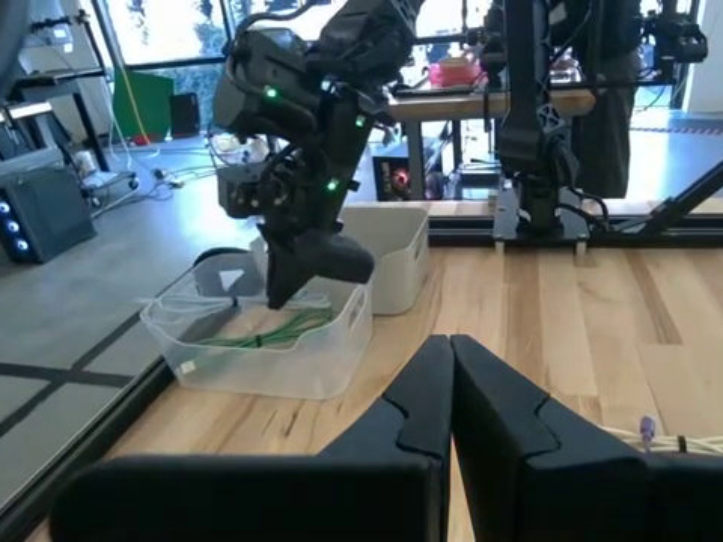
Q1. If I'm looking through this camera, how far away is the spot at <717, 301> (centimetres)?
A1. 48.3 cm

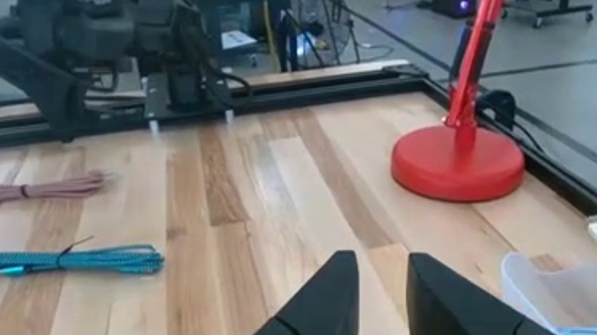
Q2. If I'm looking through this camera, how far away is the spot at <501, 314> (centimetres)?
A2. 7.4 cm

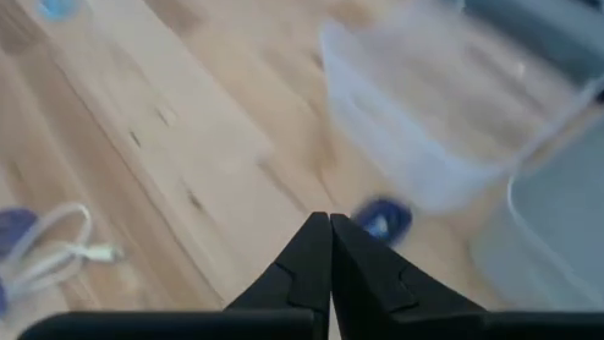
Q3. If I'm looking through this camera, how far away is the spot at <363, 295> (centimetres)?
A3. 7.2 cm

